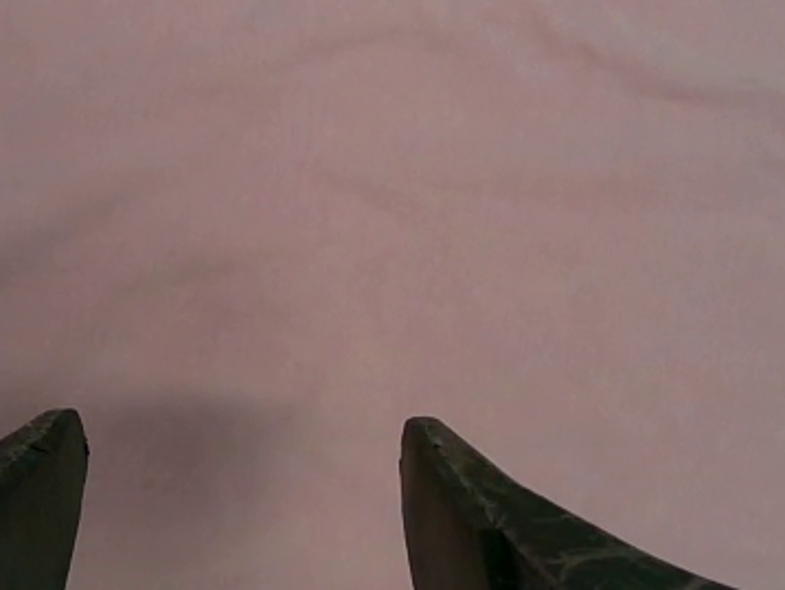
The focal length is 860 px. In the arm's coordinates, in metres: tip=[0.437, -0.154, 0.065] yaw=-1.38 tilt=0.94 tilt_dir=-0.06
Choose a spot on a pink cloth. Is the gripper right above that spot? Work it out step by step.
Pink cloth: pixel (257, 134)
Going straight down, the gripper lands at: (177, 416)
Error right in the image: about 0.018 m
Error up in the image: about 0.066 m
Image right, in the arm's axes = (cos(yaw), sin(yaw)) = (cos(-1.38), sin(-1.38)) = (0.190, -0.982)
Image up, in the arm's axes = (-sin(yaw), cos(yaw)) = (0.982, 0.190)
Move = error right * image right + error up * image up = 0.018 * (0.190, -0.982) + 0.066 * (0.982, 0.190) = (0.068, -0.005) m
New position = tip + move = (0.437, -0.154) + (0.068, -0.005) = (0.505, -0.159) m
Length of the move = sqrt(0.068^2 + (-0.005)^2) = 0.068 m
Lined up (within 0.02 m)? 0.068 >= 0.02, so no
